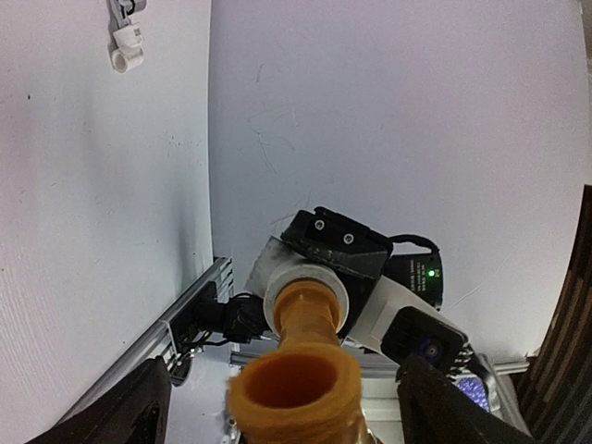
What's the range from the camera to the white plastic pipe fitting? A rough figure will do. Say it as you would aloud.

thirty-three centimetres

